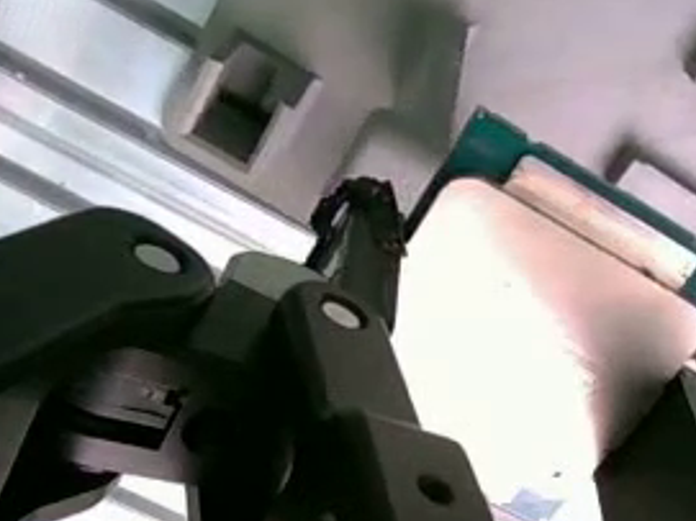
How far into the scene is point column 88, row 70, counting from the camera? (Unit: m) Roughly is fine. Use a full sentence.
Looking through the camera, point column 88, row 70 is about 0.37 m away.

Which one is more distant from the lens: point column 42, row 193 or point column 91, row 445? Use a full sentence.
Between point column 91, row 445 and point column 42, row 193, the one that lies farther from the camera is point column 42, row 193.

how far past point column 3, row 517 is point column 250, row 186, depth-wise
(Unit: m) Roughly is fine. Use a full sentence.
From the camera, point column 250, row 186 is more distant than point column 3, row 517 by 0.28 m.

